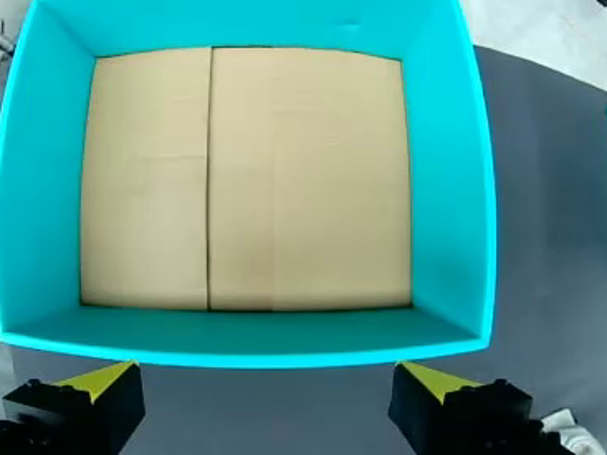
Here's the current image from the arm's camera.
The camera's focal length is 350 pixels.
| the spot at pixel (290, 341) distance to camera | 23.9 cm |
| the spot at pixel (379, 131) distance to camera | 35.8 cm |
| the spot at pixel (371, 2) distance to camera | 26.6 cm |
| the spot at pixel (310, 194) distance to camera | 34.7 cm |
